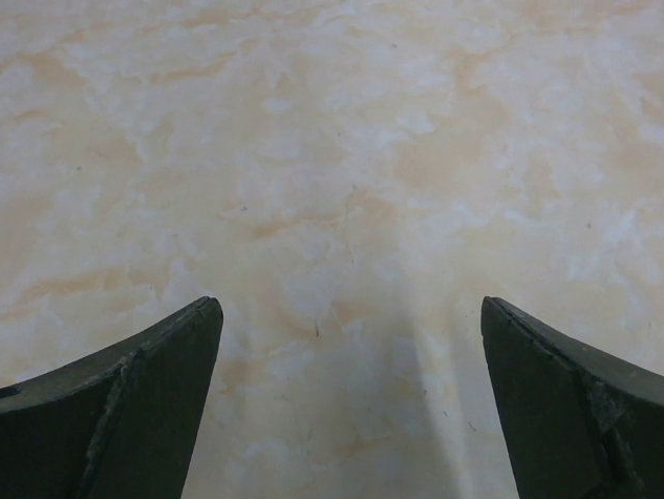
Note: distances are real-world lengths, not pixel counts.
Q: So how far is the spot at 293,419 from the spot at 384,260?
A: About 8.1 centimeters apart.
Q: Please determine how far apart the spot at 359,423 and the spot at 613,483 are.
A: About 11.8 centimeters.
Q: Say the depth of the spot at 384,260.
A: The depth is 21.3 centimeters.
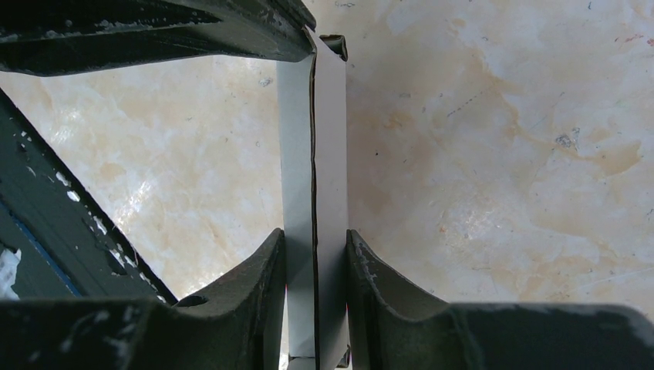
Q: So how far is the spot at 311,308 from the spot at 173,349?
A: About 9.0 centimeters apart.
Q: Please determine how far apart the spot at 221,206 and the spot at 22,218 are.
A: About 18.5 centimeters.
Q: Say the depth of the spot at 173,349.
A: The depth is 3.7 centimeters.
